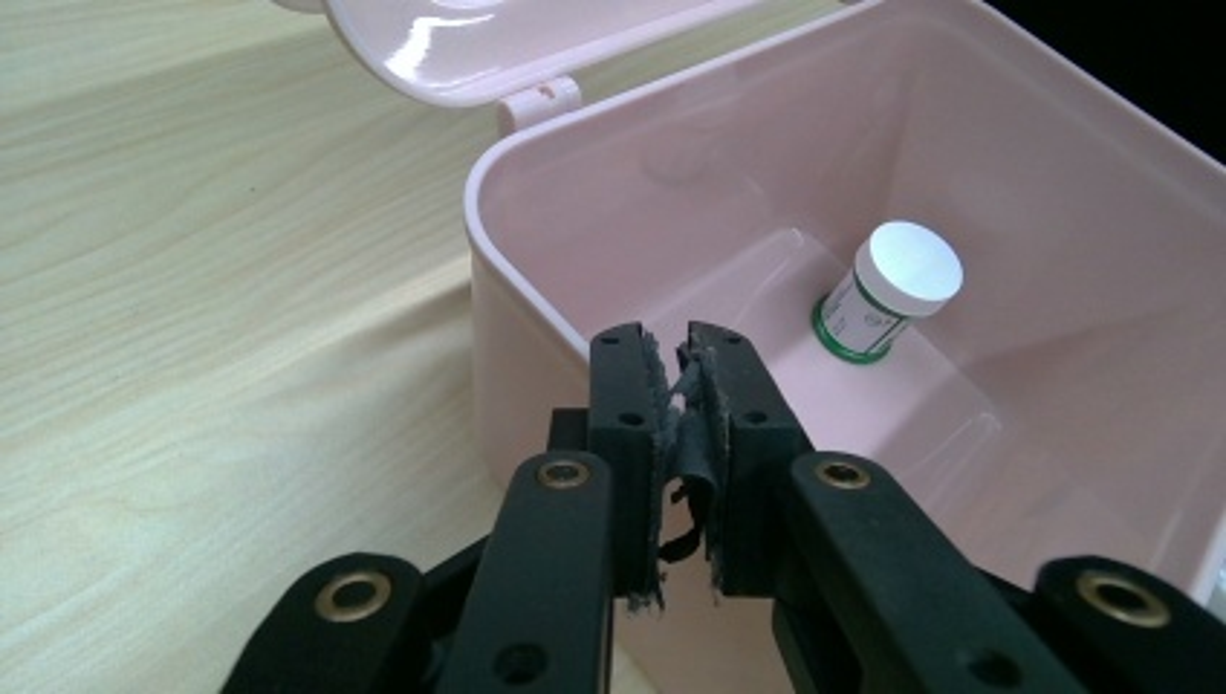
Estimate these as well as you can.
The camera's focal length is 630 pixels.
depth of the white round cap
Use mm. Digits only. -> 247
Please check if the white round cap's width goes beyond 50 millimetres. -> No.
